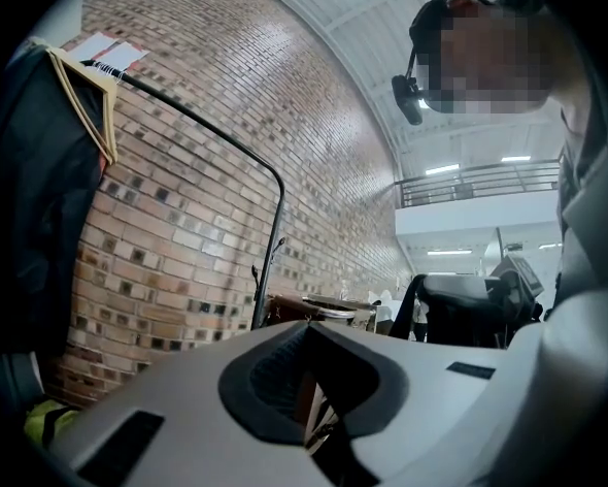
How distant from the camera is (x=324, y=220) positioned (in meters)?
1.233

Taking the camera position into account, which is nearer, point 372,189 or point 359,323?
point 359,323

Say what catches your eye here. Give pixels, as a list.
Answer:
- dark bag (461, 312)
- rail (184, 115)

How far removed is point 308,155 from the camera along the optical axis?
113.6 centimetres

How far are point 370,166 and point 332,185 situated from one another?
1.450 m

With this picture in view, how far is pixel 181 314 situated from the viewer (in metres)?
0.508

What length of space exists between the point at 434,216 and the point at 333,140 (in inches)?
121.16

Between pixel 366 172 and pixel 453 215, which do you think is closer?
pixel 366 172

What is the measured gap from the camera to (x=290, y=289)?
36.86 inches

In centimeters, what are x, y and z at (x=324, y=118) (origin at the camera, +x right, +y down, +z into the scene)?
(20.0, -131.7, 136.7)

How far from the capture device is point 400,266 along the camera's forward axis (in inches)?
145.00

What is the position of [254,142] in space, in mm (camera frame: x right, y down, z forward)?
(-291, -578, 787)

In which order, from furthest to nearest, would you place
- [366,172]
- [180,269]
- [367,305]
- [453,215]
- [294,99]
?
1. [453,215]
2. [366,172]
3. [294,99]
4. [367,305]
5. [180,269]

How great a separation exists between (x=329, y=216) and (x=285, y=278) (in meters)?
0.661

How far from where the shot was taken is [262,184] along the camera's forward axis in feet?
2.714

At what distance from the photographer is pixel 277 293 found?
86.6 cm

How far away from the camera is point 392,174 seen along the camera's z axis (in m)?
3.753

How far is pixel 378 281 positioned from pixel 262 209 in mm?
2103
